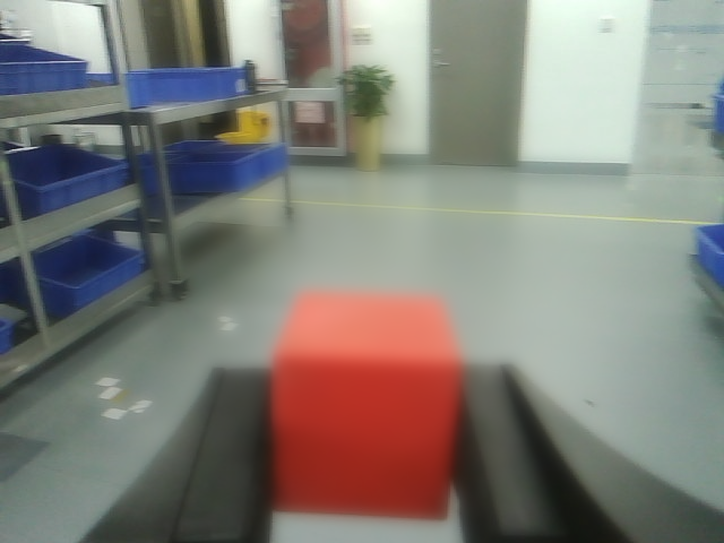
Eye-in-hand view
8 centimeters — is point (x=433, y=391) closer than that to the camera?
no
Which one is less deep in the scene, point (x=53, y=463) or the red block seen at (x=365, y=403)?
the red block seen at (x=365, y=403)
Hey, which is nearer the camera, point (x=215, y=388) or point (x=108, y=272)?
point (x=215, y=388)
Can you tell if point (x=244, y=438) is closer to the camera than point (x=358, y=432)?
yes
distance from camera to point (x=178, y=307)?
249.7 centimeters
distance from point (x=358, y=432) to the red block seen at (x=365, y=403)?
0.7 centimeters
